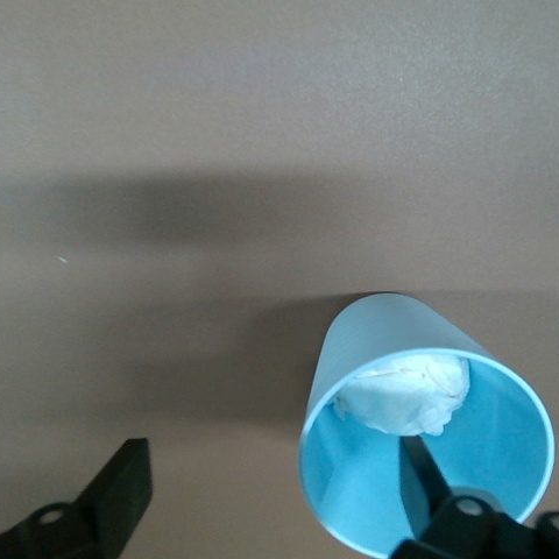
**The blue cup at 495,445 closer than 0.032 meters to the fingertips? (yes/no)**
no

